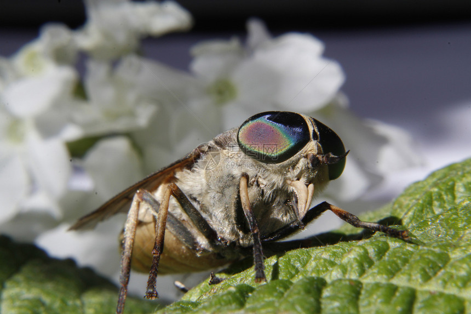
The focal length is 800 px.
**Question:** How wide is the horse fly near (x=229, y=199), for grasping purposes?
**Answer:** 0.009 m

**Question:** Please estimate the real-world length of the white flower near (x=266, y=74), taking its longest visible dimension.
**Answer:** 0.012 m

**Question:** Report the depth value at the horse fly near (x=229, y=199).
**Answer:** 0.046 m

